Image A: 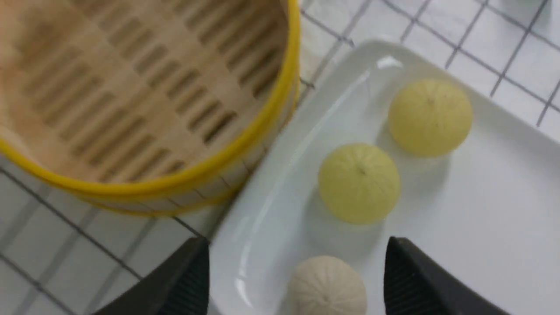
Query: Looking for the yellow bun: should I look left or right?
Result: right
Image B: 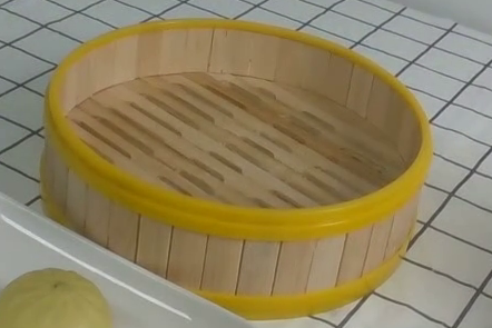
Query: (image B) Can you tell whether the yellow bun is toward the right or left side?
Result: left
